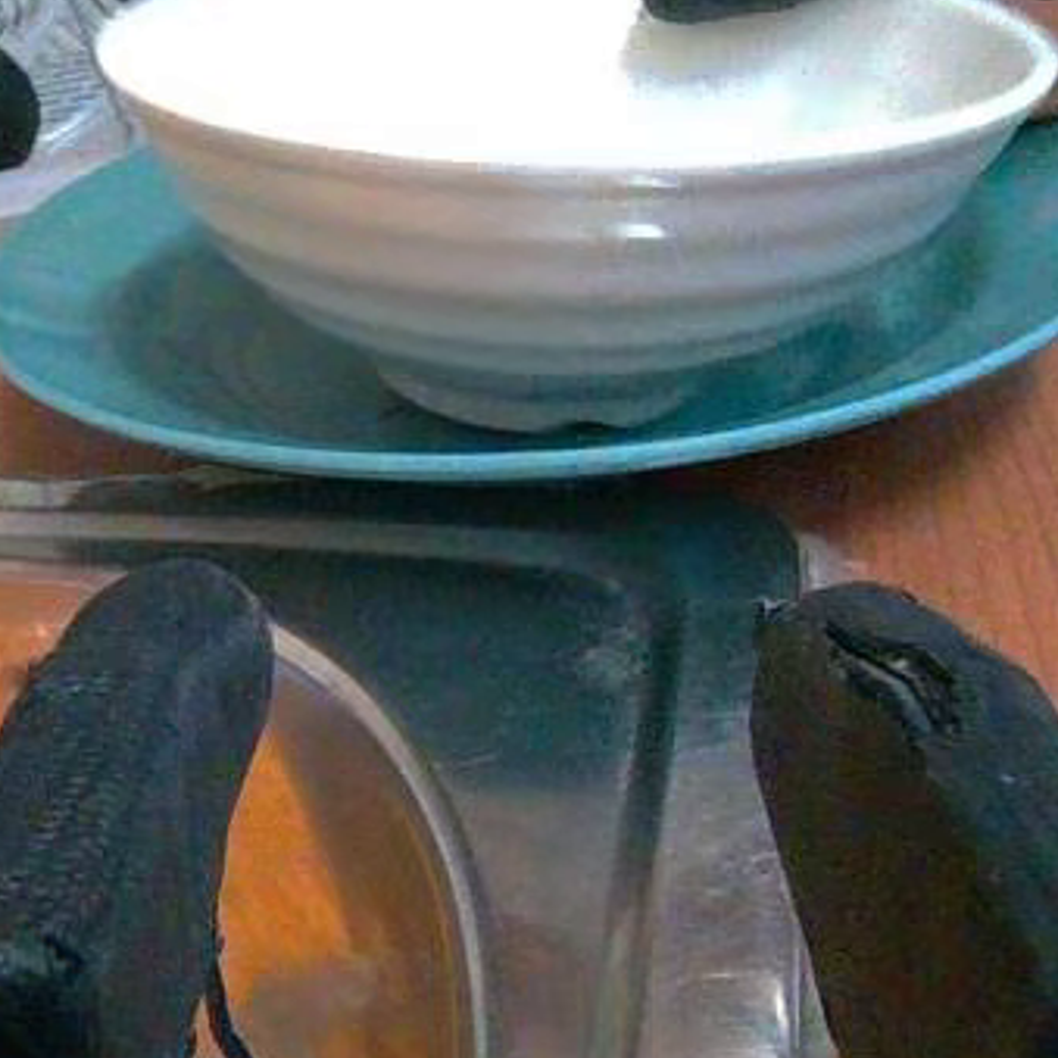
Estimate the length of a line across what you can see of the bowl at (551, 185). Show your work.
Real size ≈ 12.2 cm
Edge pixels: (179, 185), (969, 185)
Apparent size = 969 − 179 = 790 px
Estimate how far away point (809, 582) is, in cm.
19.8
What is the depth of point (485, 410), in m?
0.230
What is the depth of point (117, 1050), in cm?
6.3
